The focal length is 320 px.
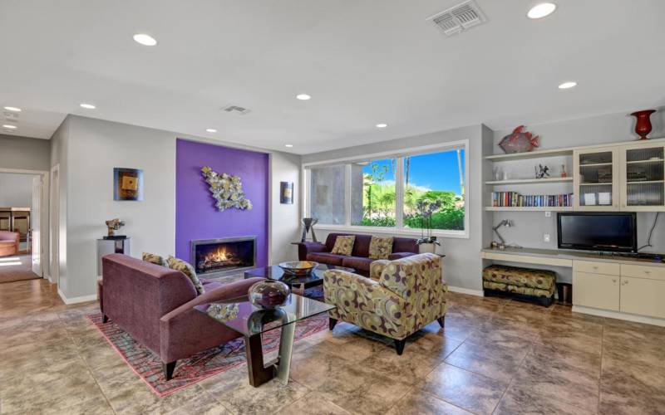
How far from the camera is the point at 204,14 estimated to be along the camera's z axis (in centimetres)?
214

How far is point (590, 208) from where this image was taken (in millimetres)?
4238

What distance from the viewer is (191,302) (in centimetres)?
249

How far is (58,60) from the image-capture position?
110 inches

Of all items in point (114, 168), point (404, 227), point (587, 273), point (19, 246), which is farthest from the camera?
point (19, 246)

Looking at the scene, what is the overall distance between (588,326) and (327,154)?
208 inches

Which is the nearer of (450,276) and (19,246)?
(450,276)

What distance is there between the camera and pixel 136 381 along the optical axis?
2.44 m

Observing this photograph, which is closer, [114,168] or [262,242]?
[114,168]

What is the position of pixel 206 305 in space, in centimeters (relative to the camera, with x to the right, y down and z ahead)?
(-98, 76, 249)

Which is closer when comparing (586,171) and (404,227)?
(586,171)

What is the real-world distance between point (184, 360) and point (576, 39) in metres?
4.09

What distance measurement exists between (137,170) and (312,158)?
142 inches

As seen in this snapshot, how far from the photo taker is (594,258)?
4.05m

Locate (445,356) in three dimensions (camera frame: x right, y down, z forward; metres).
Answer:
(1.01, 1.34, 2.87)

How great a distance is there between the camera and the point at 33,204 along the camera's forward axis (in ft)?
22.2

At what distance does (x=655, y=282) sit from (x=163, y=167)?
684 centimetres

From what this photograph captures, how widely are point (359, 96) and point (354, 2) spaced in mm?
1702

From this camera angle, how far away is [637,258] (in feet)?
13.0

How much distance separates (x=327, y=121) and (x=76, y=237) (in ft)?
12.8

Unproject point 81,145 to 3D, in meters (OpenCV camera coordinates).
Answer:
(-3.54, -0.87, 4.53)

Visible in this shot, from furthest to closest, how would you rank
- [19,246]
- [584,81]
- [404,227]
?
1. [19,246]
2. [404,227]
3. [584,81]

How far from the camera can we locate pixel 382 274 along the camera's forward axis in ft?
9.70
